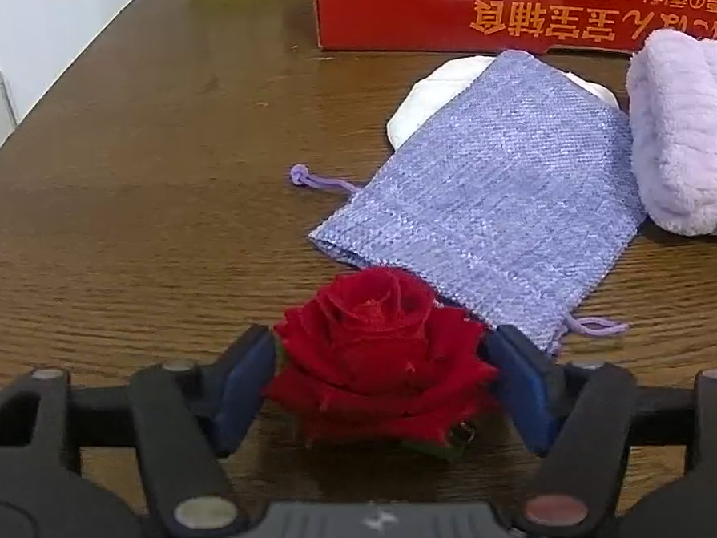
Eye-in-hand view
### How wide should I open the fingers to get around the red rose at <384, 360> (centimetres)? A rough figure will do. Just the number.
4

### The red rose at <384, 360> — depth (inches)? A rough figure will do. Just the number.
5

